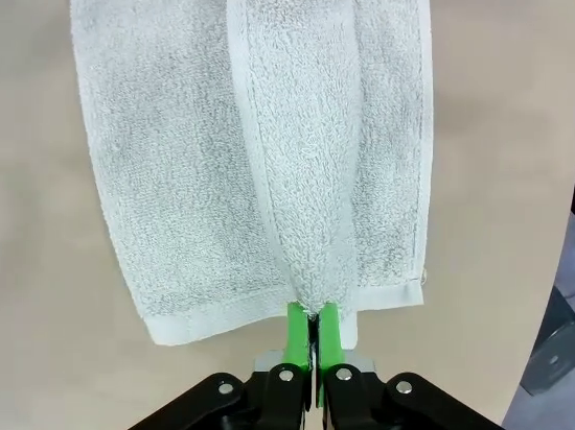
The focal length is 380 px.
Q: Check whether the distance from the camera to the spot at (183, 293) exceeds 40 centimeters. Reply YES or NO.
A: NO
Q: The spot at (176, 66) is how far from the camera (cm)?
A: 16.4 centimeters
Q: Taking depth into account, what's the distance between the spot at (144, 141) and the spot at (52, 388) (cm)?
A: 22.5 centimeters
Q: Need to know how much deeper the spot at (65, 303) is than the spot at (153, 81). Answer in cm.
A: 4.6 centimeters
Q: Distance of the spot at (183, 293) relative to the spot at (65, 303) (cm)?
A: 9.2 centimeters
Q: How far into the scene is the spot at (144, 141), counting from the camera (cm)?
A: 17.7 centimeters
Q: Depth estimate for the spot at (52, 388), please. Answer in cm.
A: 24.4 centimeters
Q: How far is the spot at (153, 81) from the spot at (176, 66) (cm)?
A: 1.4 centimeters
